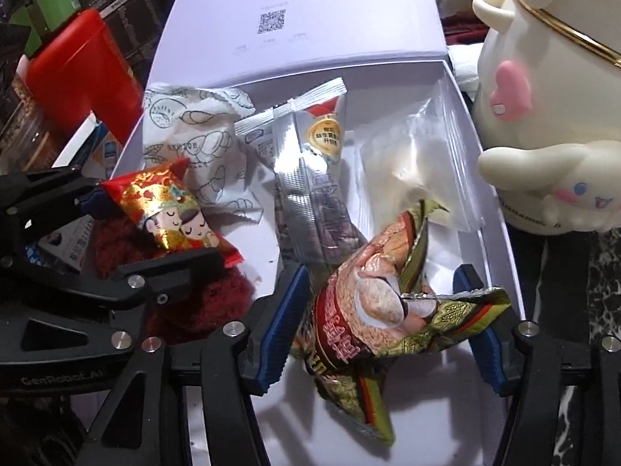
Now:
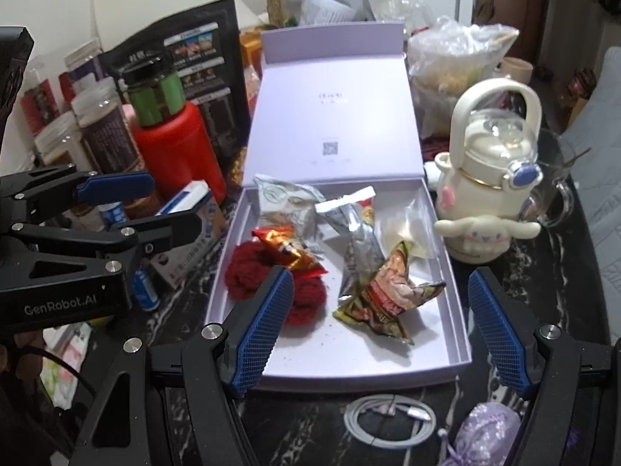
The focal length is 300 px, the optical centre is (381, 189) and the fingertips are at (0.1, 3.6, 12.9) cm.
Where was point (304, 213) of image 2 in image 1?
[214, 138]
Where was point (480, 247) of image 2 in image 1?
[582, 218]
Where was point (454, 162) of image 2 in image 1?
out of view
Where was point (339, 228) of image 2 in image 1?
[266, 165]
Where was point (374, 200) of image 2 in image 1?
[343, 103]
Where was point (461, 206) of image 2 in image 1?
[548, 113]
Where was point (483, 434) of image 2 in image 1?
out of view
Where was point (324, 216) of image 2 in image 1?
[245, 142]
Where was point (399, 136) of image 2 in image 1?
out of view
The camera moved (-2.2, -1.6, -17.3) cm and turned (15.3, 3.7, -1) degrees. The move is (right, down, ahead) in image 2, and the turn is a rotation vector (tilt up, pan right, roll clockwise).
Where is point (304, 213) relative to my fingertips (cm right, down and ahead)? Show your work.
In image 1: (214, 138)
Lens distortion: too large to triangulate
Depth by eye ~ 31.9 cm
Right of the camera = (x - centre x) * depth / focal length = (304 - 381) * 31.9 / 300 = -8.2 cm
Down from the camera = (y - centre y) * depth / focal length = (213 - 189) * 31.9 / 300 = 2.6 cm
Offset = (right, down, depth) - fingertips = (-8.2, 2.6, 31.9) - (0.1, 3.6, 12.9) = (-8.3, -1.0, 19.0) cm
Between the fingers? no
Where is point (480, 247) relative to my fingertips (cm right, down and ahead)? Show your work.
In image 1: (582, 218)
Lens distortion: too large to triangulate
Depth by eye ~ 26.9 cm
Right of the camera ~ 9.4 cm
Down from the camera ~ 5.5 cm
Offset = (right, down, depth) - fingertips = (9.4, 5.5, 26.9) - (0.1, 3.6, 12.9) = (9.3, 1.9, 14.0) cm
Between the fingers? no
